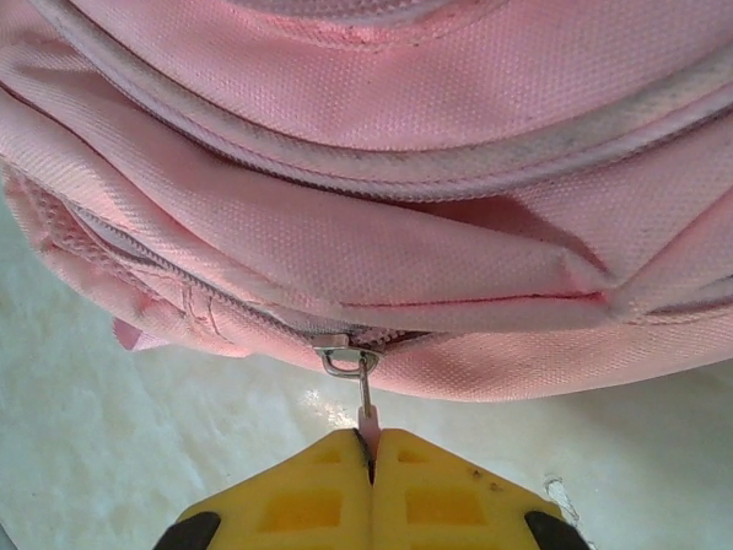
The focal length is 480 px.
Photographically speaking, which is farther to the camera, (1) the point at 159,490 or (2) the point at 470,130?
(1) the point at 159,490

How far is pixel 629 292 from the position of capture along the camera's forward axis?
84mm

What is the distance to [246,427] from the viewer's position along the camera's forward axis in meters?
0.190

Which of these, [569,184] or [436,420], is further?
[436,420]

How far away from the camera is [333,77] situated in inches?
3.38

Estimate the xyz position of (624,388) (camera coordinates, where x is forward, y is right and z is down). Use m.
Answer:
(0.131, 0.071, 0.031)

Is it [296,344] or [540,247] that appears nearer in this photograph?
[540,247]

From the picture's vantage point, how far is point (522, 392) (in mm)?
105

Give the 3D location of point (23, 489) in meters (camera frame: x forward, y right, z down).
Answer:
(0.254, -0.181, 0.113)

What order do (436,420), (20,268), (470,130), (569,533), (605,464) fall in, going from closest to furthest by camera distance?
(569,533), (470,130), (605,464), (436,420), (20,268)

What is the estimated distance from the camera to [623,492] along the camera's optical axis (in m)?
0.129

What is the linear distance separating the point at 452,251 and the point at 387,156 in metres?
0.021

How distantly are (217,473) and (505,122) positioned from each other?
177mm

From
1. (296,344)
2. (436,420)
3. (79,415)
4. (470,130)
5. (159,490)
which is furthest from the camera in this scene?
(79,415)

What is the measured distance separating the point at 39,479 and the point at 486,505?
0.889 feet

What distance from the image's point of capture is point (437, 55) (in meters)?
0.083

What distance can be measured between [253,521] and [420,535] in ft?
0.072

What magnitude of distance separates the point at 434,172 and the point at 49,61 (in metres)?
0.086

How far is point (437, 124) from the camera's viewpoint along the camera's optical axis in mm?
83

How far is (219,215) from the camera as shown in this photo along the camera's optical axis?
90 mm

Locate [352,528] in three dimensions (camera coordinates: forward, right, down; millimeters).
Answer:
(60, -2, 32)

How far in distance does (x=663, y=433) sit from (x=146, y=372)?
7.87 inches

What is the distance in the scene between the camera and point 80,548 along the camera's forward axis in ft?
0.756
